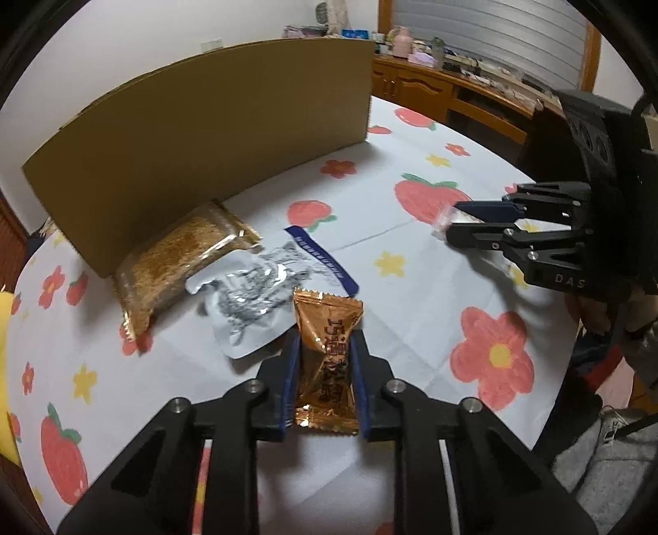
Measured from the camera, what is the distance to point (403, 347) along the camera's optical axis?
0.412 feet

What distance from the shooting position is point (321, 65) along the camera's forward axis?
15.4 centimetres

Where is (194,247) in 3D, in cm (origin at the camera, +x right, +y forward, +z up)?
(-8.2, 14.2, 1.6)

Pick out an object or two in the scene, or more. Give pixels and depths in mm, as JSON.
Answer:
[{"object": "cardboard box", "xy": [206, 132], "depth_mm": 141}, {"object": "orange-brown foil candy packet", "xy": [327, 362], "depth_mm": 108}]

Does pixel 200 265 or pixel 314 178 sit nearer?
pixel 200 265

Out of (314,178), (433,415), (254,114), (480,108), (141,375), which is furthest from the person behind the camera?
(480,108)

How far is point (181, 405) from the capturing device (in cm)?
6.2

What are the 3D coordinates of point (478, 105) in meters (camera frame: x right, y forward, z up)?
(0.775, 0.899, 0.858)

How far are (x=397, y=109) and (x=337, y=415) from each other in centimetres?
42.3

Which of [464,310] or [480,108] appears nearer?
[464,310]

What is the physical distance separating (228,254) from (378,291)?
0.300 feet

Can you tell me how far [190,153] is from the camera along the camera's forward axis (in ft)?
0.473

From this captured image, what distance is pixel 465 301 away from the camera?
0.141 meters

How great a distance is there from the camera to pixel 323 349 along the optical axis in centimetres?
11.1

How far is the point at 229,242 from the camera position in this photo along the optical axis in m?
0.147

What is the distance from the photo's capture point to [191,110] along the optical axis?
12.1cm

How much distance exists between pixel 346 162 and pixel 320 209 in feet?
0.251

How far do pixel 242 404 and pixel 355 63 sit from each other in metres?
0.259
